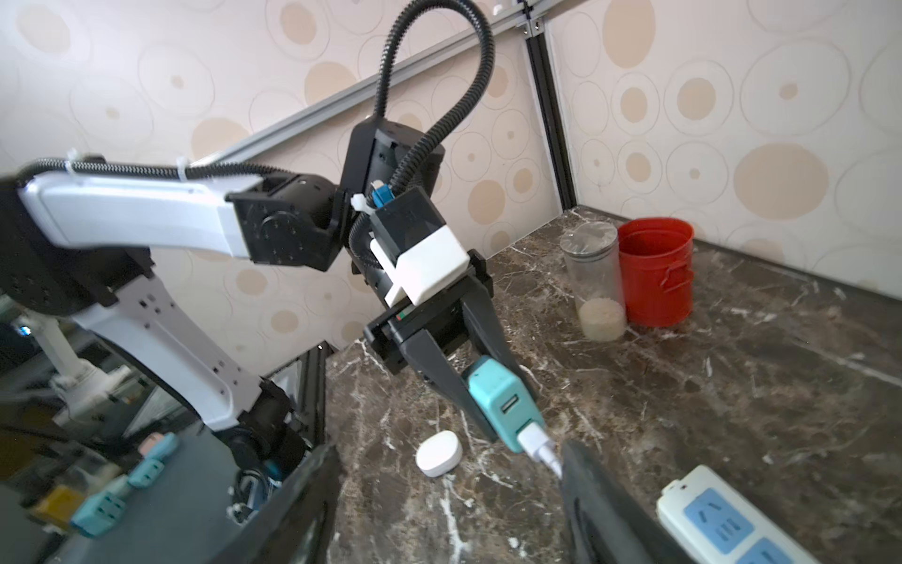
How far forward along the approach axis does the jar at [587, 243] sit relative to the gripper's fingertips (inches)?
12.3 in
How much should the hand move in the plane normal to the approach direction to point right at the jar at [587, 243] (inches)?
6.7 in right, 2.0 in down
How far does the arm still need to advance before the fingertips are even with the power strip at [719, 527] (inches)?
3.2 in
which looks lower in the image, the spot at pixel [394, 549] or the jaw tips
the spot at pixel [394, 549]
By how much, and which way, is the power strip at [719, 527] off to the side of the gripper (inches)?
8.4 in right
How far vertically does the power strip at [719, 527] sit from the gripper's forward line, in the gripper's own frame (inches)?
7.4 in down
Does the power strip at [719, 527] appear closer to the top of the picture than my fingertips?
no
